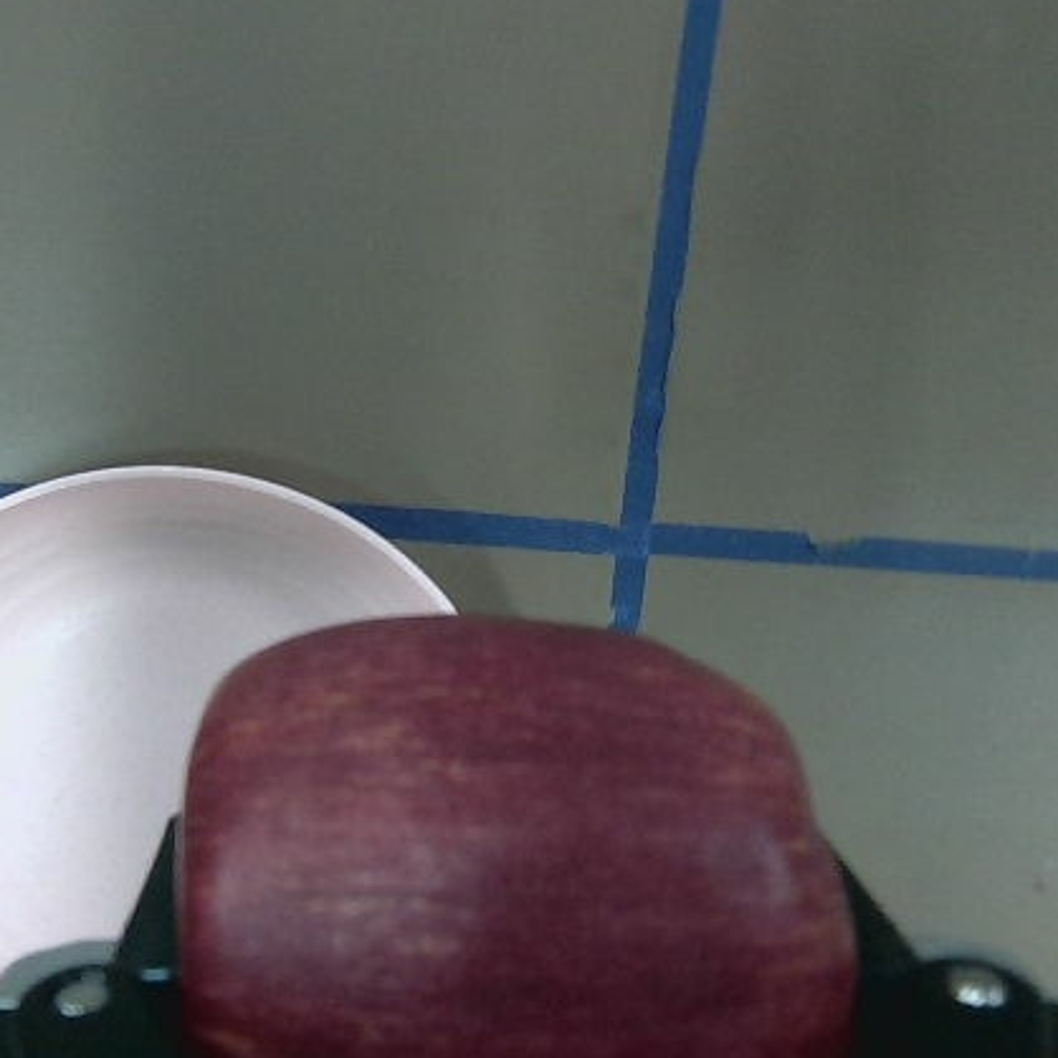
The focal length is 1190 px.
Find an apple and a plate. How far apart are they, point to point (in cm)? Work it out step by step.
Apple: pixel (517, 922), depth: about 11.5 cm
Plate: pixel (11, 697), depth: about 34.1 cm
Difference in the image plane: about 12.4 cm
Depth difference = 34.1 - 11.5 = 22.6 cm
Distance = sqrt(difference in the image plane^2 + depth difference^2) = sqrt(12.4^2 + 22.6^2) = 25.8 cm
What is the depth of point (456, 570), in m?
0.352
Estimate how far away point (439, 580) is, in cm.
35.2
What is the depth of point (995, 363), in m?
0.355
